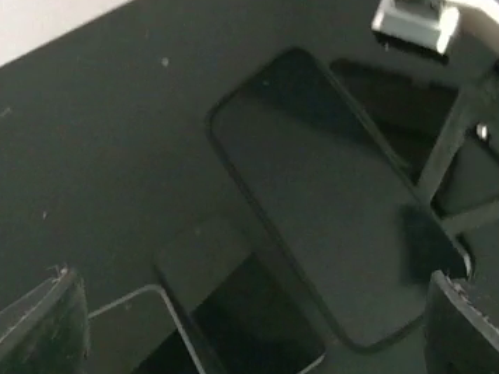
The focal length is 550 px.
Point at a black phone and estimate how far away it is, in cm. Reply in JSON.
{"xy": [324, 179], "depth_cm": 27.3}
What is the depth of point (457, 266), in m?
0.246
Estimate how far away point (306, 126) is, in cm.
28.0
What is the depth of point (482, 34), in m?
0.261
